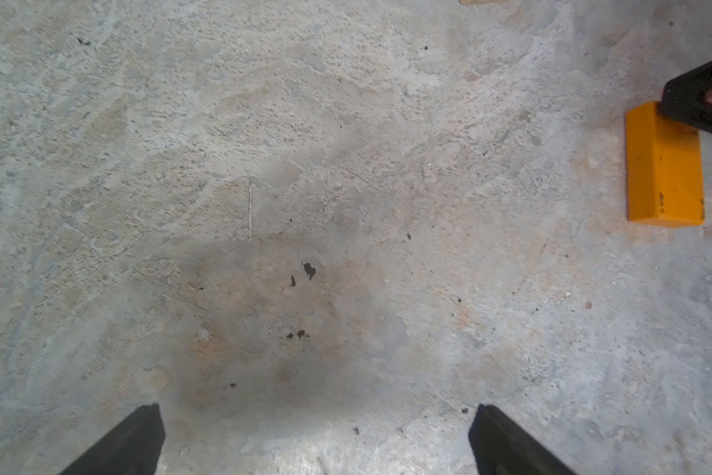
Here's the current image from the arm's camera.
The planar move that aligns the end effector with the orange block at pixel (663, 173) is 17.4 centimeters right and 3.9 centimeters up.
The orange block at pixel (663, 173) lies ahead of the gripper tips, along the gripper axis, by 9.6 centimeters.
